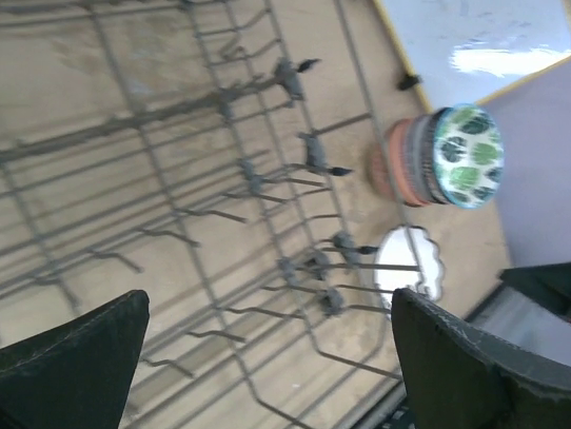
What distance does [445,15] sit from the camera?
0.571 meters

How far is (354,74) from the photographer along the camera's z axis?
1.880ft

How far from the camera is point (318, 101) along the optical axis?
53.1cm

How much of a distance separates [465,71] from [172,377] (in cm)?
56.0

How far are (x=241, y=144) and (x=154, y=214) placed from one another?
0.126 m

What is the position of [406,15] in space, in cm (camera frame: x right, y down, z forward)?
(17.0, -28.0, 58.0)

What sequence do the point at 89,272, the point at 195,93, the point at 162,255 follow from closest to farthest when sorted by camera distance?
the point at 89,272 < the point at 162,255 < the point at 195,93

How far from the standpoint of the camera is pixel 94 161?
1.217 ft

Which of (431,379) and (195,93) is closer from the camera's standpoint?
(431,379)

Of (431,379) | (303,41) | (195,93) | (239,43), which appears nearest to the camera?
(431,379)

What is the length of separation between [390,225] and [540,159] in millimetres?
342

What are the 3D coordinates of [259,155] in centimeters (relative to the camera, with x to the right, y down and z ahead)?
(-2.9, -6.7, 47.3)

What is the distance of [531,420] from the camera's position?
6.2cm

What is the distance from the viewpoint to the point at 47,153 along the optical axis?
35.0 centimetres

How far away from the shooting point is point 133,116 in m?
0.394

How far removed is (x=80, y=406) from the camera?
99 millimetres

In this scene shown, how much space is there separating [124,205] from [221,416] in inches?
9.35

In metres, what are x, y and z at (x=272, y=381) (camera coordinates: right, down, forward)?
(-0.015, 0.189, 0.459)

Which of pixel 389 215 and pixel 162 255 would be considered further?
pixel 389 215

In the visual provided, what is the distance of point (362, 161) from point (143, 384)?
1.261 feet

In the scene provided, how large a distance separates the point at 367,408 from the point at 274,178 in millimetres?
333

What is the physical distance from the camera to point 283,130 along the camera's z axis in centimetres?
49.6

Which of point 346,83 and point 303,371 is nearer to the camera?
point 303,371
